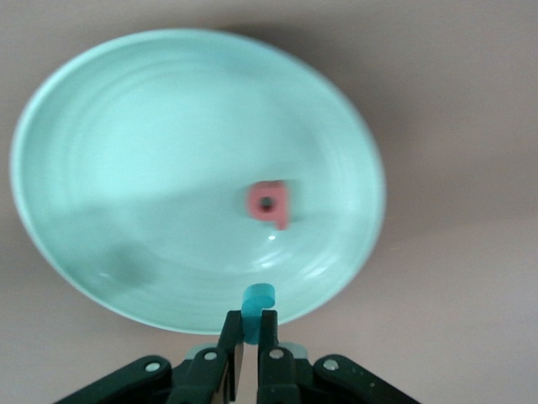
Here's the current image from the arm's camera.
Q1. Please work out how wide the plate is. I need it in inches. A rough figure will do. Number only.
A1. 7

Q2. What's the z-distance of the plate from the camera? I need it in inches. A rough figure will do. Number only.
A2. 7

